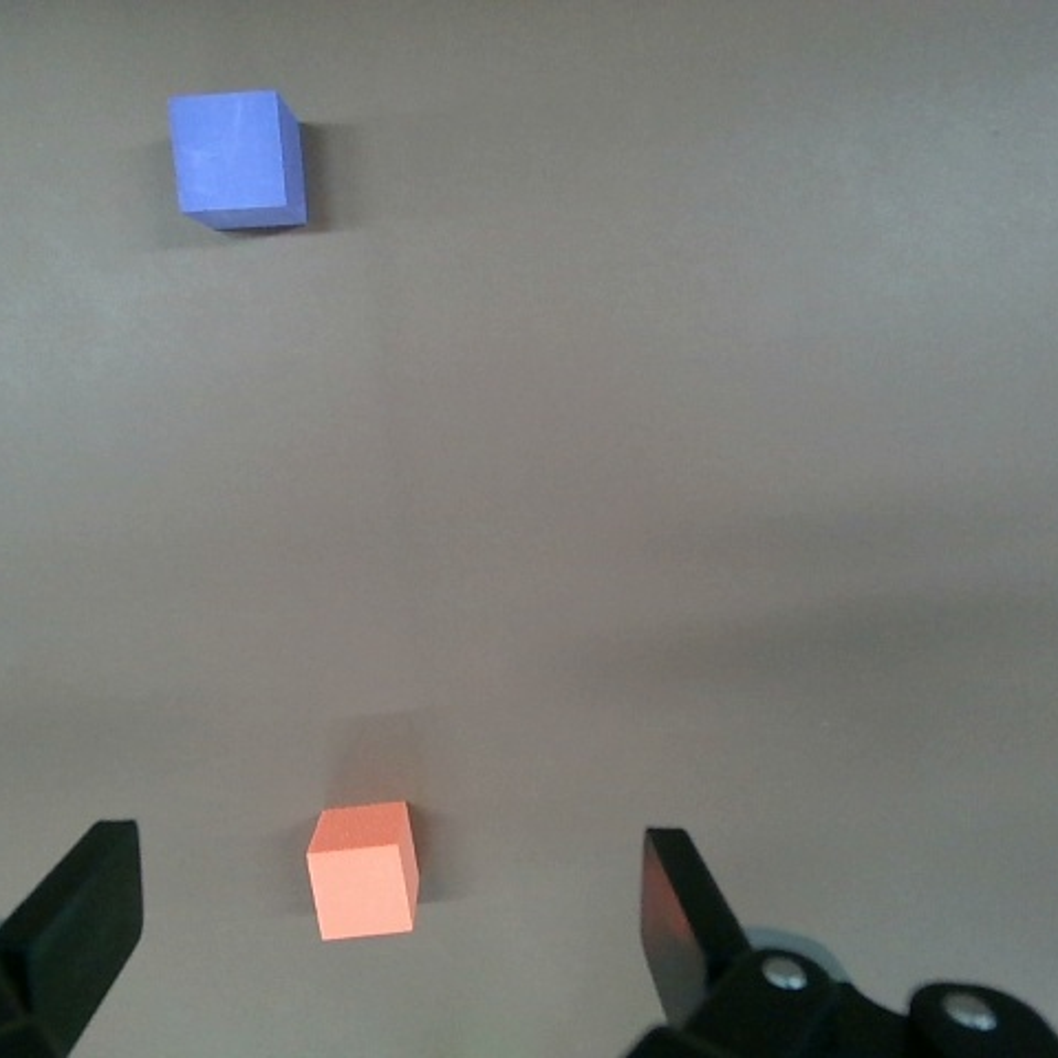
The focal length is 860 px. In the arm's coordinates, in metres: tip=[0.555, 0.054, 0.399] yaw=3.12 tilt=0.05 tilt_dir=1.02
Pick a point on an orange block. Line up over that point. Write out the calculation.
Orange block: at (364, 871)
Going straight down, the gripper lands at: (449, 523)
Offset right in the picture ≈ -0.055 m
Offset up in the picture ≈ -0.216 m
Picture right, in the arm's axes = (cos(yaw), sin(yaw)) = (cos(3.12), sin(3.12)) = (-1.000, 0.022)
Picture up, in the arm's axes = (-sin(yaw), cos(yaw)) = (-0.022, -1.000)
Move = offset right × picture right + offset up × picture up = -0.055 × (-1.000, 0.022) + (-0.216) × (-0.022, -1.000) = (0.060, 0.215) m
Goal = tip + move = (0.555, 0.054) + (0.060, 0.215) = (0.615, 0.269) m
Distance to move = √(0.060² + 0.215²) = 0.223 m
Lined up to begin with (within 0.02 m)? 0.223 ≥ 0.02, so no
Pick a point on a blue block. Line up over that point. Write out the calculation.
Blue block: at (236, 142)
Going straight down, the gripper lands at: (449, 523)
Offset right in the picture ≈ -0.109 m
Offset up in the picture ≈ 0.221 m
Picture right, in the arm's axes = (cos(yaw), sin(yaw)) = (cos(3.12), sin(3.12)) = (-1.000, 0.022)
Picture up, in the arm's axes = (-sin(yaw), cos(yaw)) = (-0.022, -1.000)
Move = offset right × picture right + offset up × picture up = -0.109 × (-1.000, 0.022) + 0.221 × (-0.022, -1.000) = (0.104, -0.223) m
Goal = tip + move = (0.555, 0.054) + (0.104, -0.223) = (0.659, -0.169) m
Distance to move = √(0.104² + (-0.223)²) = 0.246 m
Lined up to begin with (within 0.02 m)? 0.246 ≥ 0.02, so no
